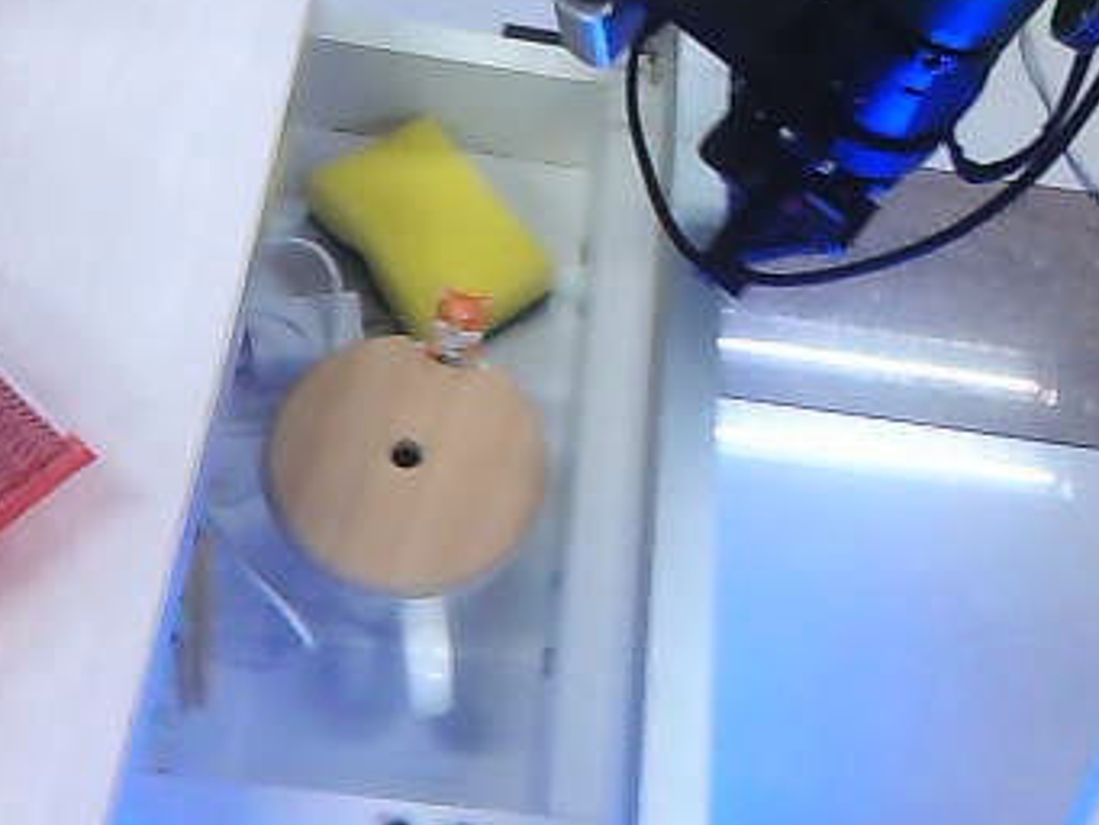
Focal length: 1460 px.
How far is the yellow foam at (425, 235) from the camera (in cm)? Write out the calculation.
Real size ≈ 6.9 cm
Edges: (374, 279), (488, 184)
Apparent size = sqrt((488 - 374)^2 + (279 - 184)^2) = 148 px
Distance from the camera = focal length * real size / apparent size = 1460 * 6.9 / 148 = 68.1 cm
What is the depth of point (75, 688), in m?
0.392
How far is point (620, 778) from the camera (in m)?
0.475
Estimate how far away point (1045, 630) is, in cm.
126.6
